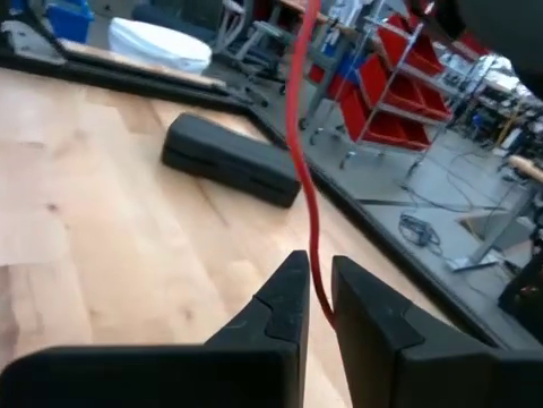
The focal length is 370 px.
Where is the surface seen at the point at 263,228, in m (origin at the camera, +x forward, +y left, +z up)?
(0.370, 0.008, -0.025)

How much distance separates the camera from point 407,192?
315.8cm

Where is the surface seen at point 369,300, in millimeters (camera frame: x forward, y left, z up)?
(75, -20, -20)

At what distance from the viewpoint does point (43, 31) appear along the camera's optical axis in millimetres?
464

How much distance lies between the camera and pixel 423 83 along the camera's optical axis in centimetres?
299.5

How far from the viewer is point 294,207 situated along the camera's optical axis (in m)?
0.43

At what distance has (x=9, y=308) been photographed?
0.20 metres

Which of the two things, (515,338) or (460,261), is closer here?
(515,338)

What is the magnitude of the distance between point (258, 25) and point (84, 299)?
3486 mm

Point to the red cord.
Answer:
(292, 127)

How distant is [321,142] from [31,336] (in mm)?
3247

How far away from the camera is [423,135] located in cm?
349.7

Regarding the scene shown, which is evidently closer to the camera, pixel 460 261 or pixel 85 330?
pixel 85 330

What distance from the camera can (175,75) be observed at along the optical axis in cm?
63.0

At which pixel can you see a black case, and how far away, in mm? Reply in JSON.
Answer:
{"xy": [234, 159], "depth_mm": 396}

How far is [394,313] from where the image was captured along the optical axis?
6.9 cm

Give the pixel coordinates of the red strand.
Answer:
[319,289]

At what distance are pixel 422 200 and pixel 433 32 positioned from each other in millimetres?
3188

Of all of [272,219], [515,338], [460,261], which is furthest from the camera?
[460,261]

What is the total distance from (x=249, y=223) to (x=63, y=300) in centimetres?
18.4
